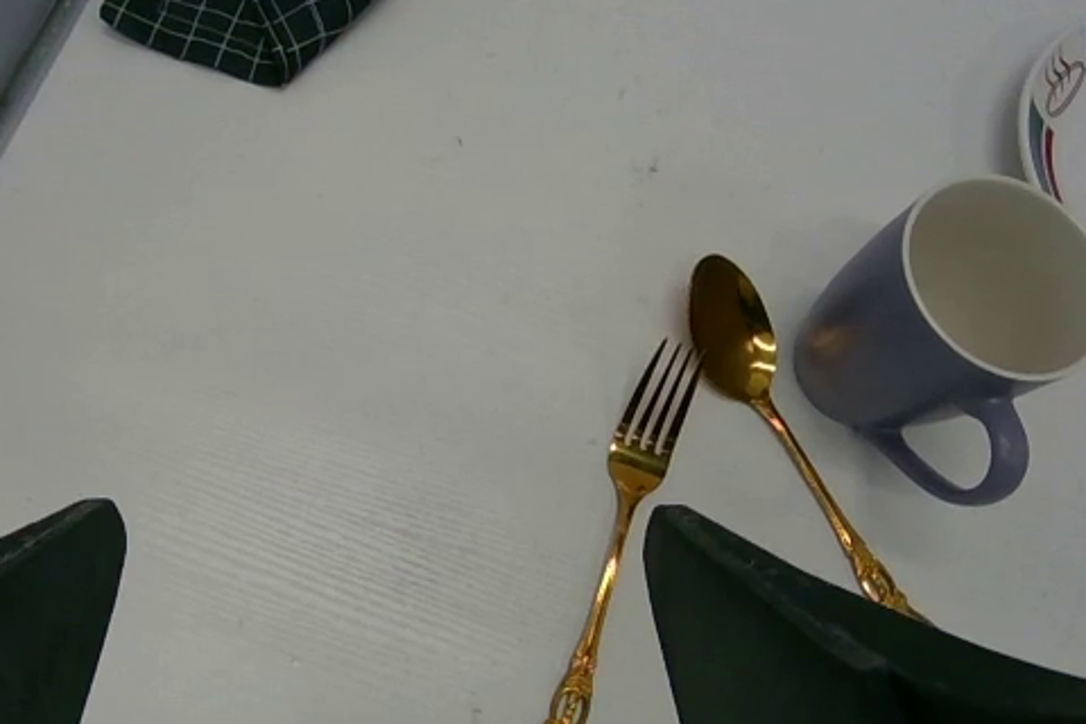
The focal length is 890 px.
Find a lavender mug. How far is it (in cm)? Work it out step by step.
Position in the image: (976, 302)
Edge pixels: (877, 449), (1054, 202)
Size in the image = √((1054 − 877)² + (449 − 202)²) = 304 px
Real size ≈ 11.3 cm
Depth = focal length × real size / size in the image = 890 × 11.3 / 304 = 33.1 cm
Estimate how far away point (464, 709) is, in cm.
34.8
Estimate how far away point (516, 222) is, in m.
0.41
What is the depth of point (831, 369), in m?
0.37
